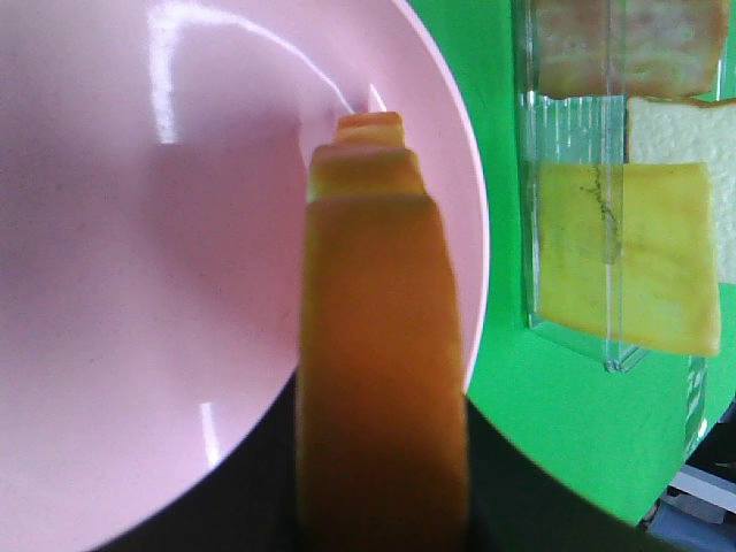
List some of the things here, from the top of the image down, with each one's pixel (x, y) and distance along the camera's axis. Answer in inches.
clear plastic container: [576, 129]; 9.6 in
white bread slice: [682, 131]; 12.0 in
pink plate: [154, 154]; 5.8 in
yellow cheese slice: [651, 271]; 9.2 in

